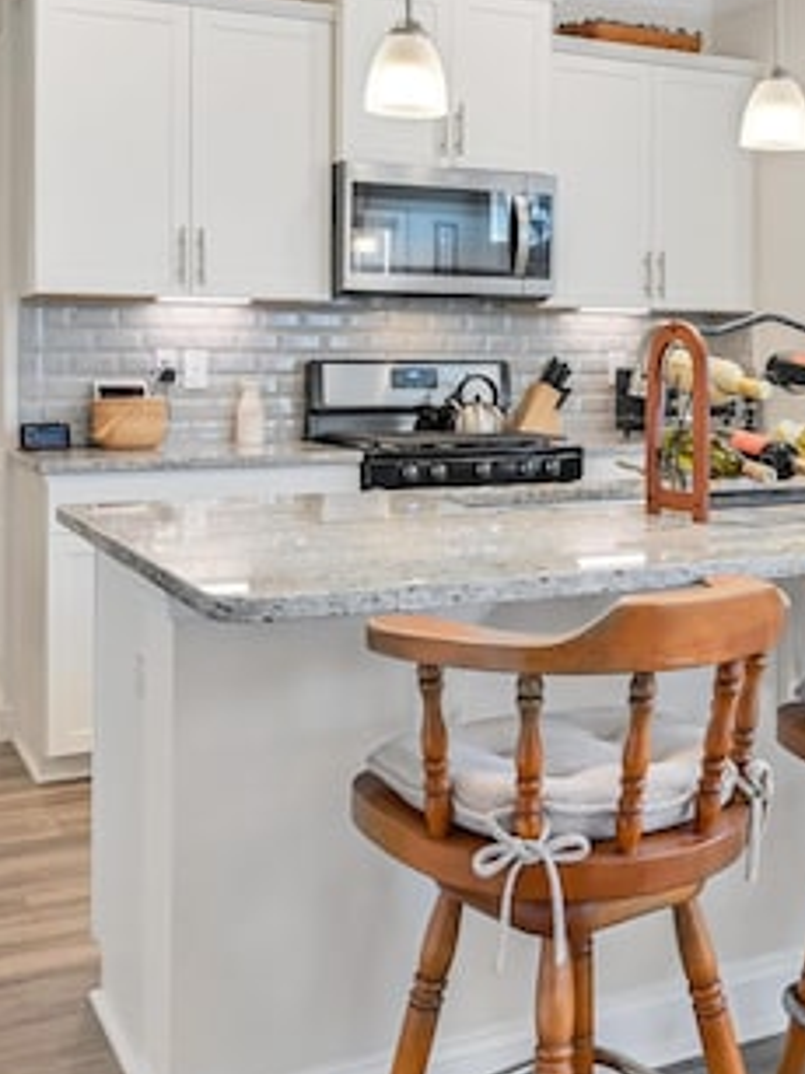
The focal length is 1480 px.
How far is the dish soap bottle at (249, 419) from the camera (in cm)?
480.9
